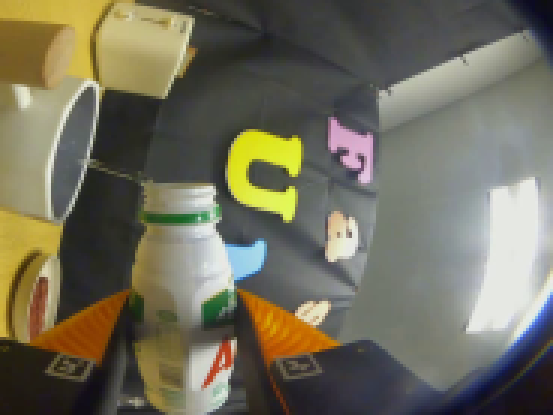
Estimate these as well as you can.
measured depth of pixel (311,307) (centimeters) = 94.4
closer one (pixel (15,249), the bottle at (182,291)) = bottle at (182,291)
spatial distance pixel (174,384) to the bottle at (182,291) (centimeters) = 7.2
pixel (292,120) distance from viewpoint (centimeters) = 86.3
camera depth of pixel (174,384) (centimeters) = 10.9
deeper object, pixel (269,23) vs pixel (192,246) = pixel (269,23)
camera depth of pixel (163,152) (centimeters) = 65.7
